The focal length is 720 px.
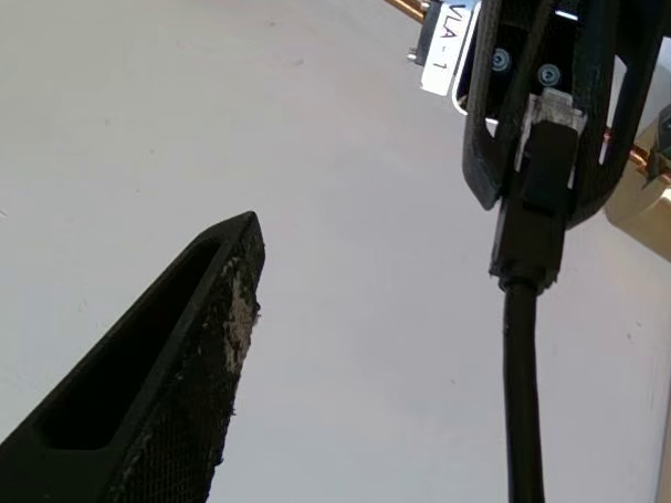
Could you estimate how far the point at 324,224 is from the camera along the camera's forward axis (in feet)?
1.75

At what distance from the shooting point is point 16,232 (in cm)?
46.7

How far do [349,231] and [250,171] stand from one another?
8.2 cm

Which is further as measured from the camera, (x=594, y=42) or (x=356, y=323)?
(x=356, y=323)

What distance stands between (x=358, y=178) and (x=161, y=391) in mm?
494

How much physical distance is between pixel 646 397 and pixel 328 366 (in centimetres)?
26.2

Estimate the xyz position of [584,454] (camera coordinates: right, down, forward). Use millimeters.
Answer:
(181, 149, 500)

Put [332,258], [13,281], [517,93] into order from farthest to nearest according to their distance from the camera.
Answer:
[332,258]
[13,281]
[517,93]

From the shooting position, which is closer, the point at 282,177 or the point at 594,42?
the point at 594,42

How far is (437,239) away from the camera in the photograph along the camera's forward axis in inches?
21.89

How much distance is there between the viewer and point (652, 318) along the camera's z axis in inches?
23.02

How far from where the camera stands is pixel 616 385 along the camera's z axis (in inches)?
21.19

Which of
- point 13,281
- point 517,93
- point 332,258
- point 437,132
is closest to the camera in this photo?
point 517,93

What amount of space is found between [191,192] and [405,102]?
20.5 centimetres

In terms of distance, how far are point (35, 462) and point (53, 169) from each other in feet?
1.50

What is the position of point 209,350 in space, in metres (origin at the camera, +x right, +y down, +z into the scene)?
(-0.014, 0.012, 0.087)

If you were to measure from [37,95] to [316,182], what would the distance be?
0.19m

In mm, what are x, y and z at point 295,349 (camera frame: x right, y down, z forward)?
(-23, 64, 477)

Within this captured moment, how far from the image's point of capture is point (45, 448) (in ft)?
0.23

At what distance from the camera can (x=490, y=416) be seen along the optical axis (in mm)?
493

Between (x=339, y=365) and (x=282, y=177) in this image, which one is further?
(x=282, y=177)

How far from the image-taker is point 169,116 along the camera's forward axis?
540 mm

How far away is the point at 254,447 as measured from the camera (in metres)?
0.44
